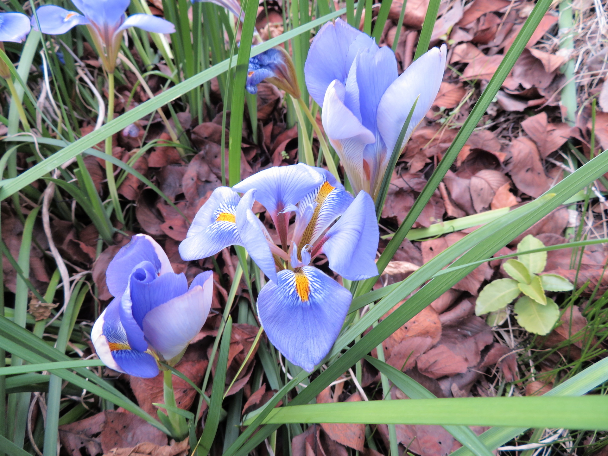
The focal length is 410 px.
the pale blue petal at 346,135 range from camera ... 13.9 cm
estimated width of the iris fall petal at 303,313 ... 2.9 cm
camera-to-small green seedling distance ... 20.8 cm
the iris fall petal at 303,313 range from camera ... 13.4 cm
the small green seedling grip opening ... 4.8 cm
